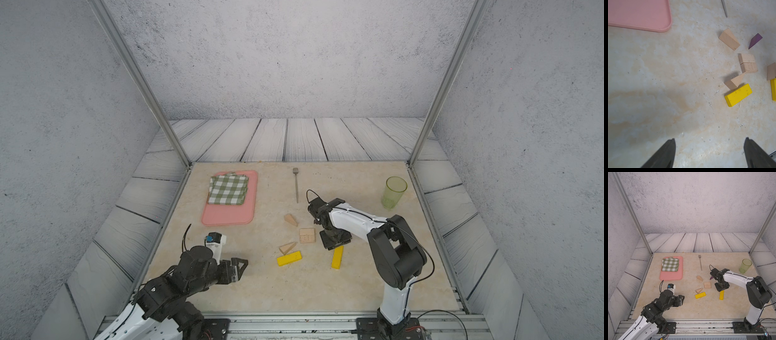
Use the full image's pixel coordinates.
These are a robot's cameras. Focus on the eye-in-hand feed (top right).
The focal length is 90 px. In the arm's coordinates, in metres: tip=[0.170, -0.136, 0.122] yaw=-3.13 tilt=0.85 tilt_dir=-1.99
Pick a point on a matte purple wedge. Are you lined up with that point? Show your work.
Matte purple wedge: pixel (755, 40)
Where the gripper would land if lowered straight down: (682, 127)
Gap right in the image: about 0.229 m
Gap up in the image: about 0.256 m
Image right, in the arm's axes = (cos(yaw), sin(yaw)) = (cos(-3.13), sin(-3.13)) = (-1.000, -0.012)
Image up, in the arm's axes = (-sin(yaw), cos(yaw)) = (0.012, -1.000)
Move = gap right * image right + gap up * image up = 0.229 * (-1.000, -0.012) + 0.256 * (0.012, -1.000) = (-0.226, -0.259) m
Target = tip + move = (0.170, -0.136) + (-0.226, -0.259) = (-0.056, -0.395) m
Length of the move = sqrt((-0.226)^2 + (-0.259)^2) = 0.344 m
Lined up (within 0.02 m)? 0.344 >= 0.02, so no
